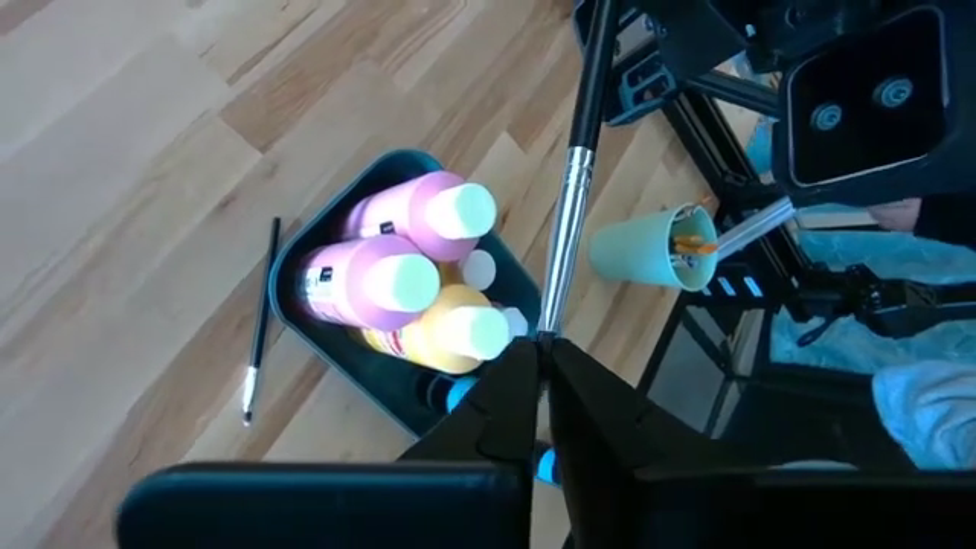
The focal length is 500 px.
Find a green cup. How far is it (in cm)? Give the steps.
Pixel: (632, 243)
Endpoints: (652, 214), (652, 282)
Size in the image = 282 − 214 = 68 px
Physical size ≈ 6.5 cm
Distance = focal length × physical size / size in the image = 500 × 6.5 / 68 = 47.8 cm
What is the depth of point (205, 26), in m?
0.321
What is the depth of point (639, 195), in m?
0.581
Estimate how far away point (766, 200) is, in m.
0.637
